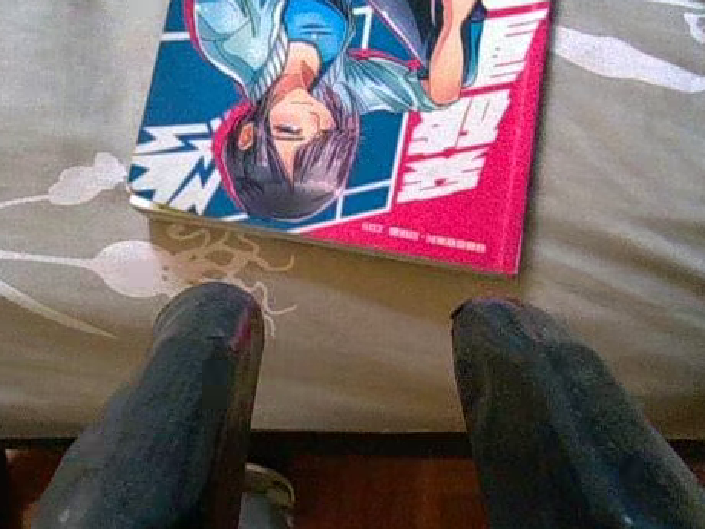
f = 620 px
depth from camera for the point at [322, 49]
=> about 9.0 in
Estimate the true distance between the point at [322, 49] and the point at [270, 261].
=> about 3.2 in
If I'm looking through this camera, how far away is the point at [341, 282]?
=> about 9.1 in
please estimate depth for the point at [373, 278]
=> about 9.1 in
